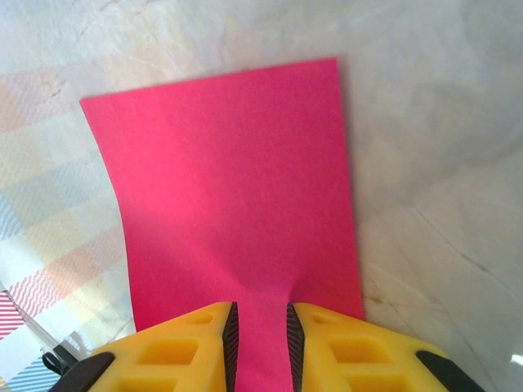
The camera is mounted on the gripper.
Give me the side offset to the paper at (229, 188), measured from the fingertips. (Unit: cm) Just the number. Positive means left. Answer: 0.9
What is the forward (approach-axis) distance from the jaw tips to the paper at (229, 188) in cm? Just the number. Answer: 0.9
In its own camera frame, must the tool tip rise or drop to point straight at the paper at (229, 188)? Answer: up
